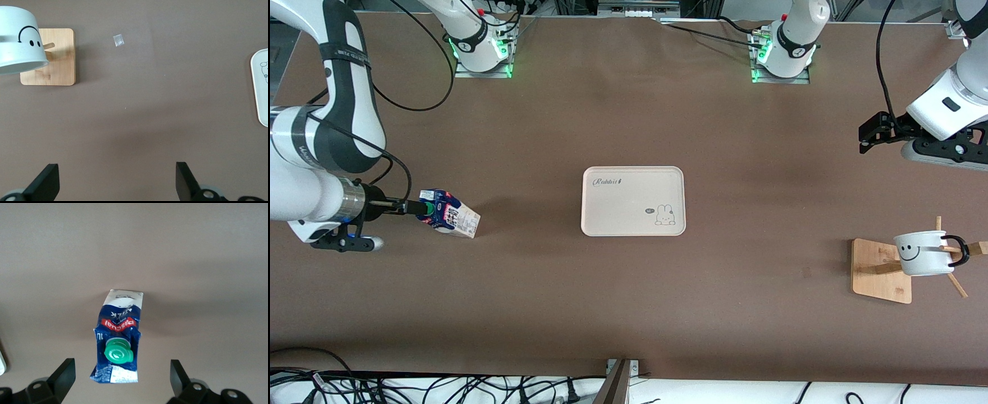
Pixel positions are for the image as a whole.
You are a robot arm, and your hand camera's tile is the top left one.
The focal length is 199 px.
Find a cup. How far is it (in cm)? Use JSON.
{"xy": [11, 42], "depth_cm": 28.7}
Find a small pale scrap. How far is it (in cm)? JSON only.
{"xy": [118, 41], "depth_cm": 55.9}
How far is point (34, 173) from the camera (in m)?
0.615
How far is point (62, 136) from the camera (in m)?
0.598
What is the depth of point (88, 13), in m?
0.556
